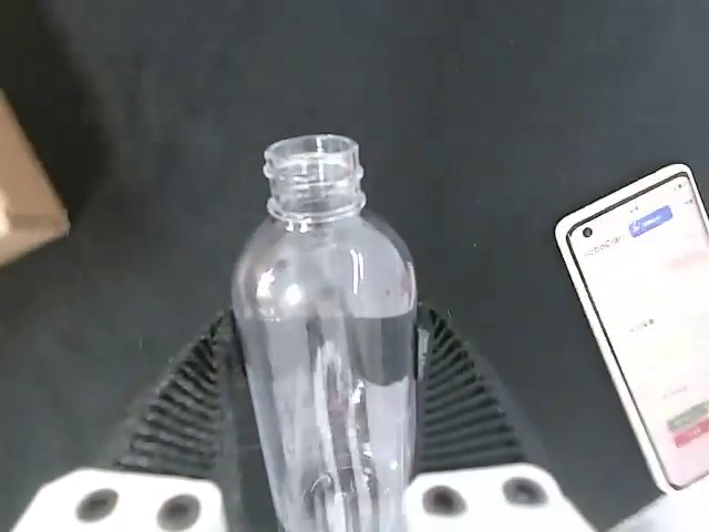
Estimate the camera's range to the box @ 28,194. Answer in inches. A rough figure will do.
8
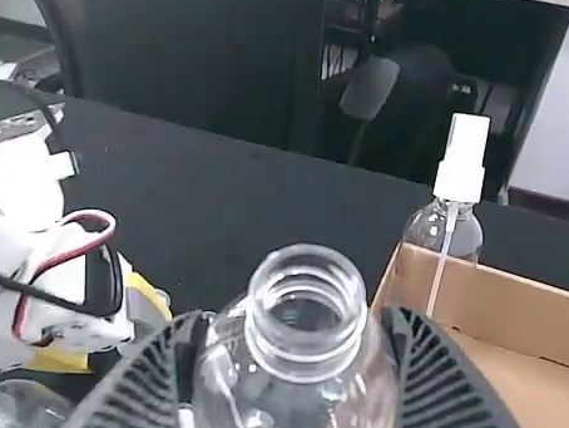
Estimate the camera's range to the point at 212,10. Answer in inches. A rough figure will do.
26
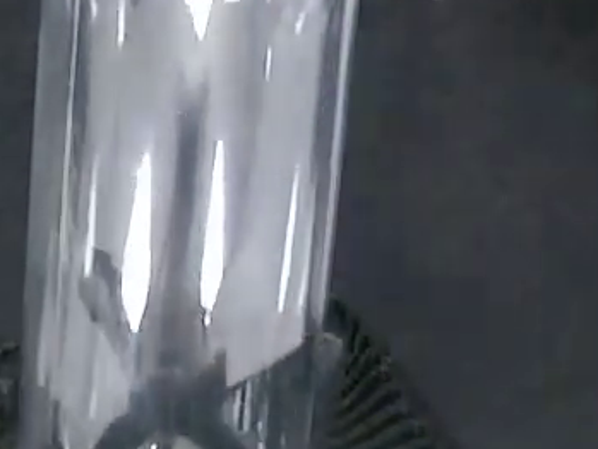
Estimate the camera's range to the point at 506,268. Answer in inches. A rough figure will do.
7
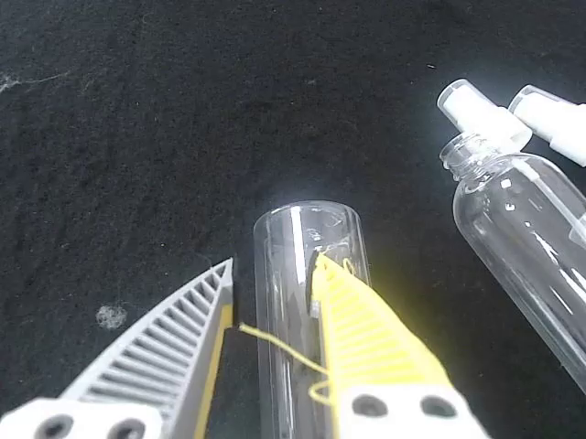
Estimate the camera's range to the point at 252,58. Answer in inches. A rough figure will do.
9
